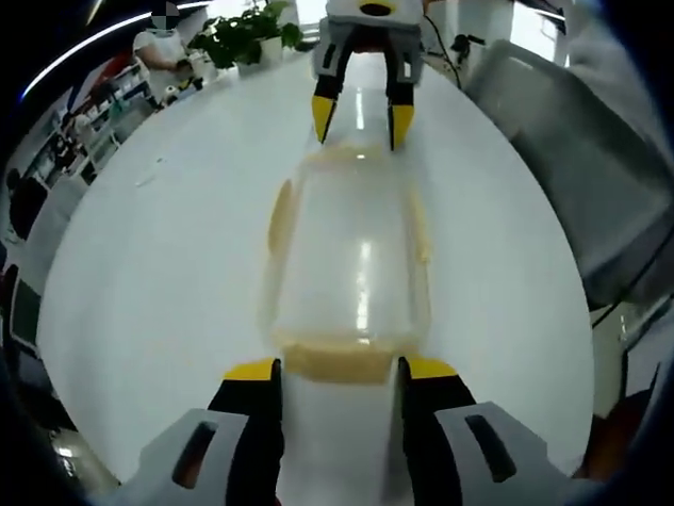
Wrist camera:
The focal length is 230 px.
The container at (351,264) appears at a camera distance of 0.160 metres.
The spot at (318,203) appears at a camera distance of 0.192 metres.
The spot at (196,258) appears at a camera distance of 0.178 metres.
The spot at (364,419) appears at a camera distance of 0.108 metres.
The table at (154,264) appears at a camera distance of 0.181 metres.
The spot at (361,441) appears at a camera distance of 0.100 metres.
